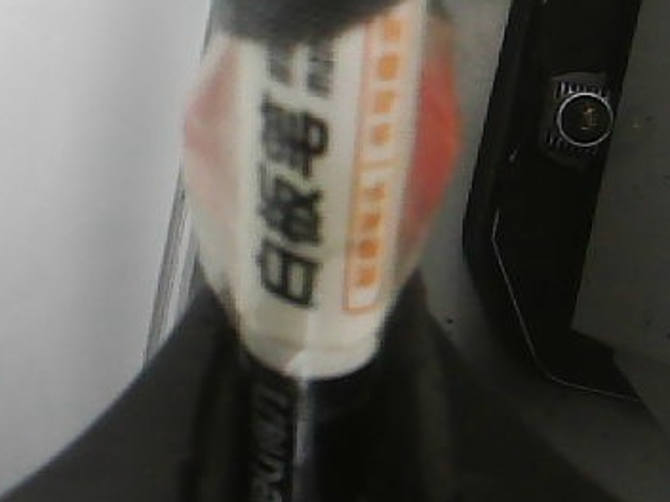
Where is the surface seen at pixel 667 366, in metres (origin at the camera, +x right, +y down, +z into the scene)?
(0.246, 0.084, 0.717)

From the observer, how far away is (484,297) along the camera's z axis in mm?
1033

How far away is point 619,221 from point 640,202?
0.035 m

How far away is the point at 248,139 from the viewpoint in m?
0.087

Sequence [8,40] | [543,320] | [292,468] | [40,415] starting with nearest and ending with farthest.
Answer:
[292,468]
[8,40]
[40,415]
[543,320]

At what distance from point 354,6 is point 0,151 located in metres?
0.242

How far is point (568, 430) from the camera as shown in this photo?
103.6cm

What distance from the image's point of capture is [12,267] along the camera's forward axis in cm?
31.1

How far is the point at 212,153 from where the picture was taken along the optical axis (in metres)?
0.097

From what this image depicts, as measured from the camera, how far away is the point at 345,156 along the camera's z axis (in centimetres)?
8.5

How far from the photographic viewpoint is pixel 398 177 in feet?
0.293

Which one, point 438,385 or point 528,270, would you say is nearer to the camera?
point 438,385

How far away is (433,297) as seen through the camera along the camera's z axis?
1.045 metres

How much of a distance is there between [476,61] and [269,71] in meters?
0.955

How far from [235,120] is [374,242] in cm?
1.8

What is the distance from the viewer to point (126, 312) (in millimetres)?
365

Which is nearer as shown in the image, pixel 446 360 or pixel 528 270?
pixel 446 360

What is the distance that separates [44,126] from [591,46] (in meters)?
0.682

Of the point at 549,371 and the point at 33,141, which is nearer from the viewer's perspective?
the point at 33,141

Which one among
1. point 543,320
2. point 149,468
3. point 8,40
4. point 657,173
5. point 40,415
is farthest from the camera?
point 543,320

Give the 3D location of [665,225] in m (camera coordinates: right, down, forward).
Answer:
(0.253, -0.021, 0.729)

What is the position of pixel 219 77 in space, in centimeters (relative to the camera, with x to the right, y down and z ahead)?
(-1.1, -1.7, 8.9)

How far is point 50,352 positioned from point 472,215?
28.04 inches
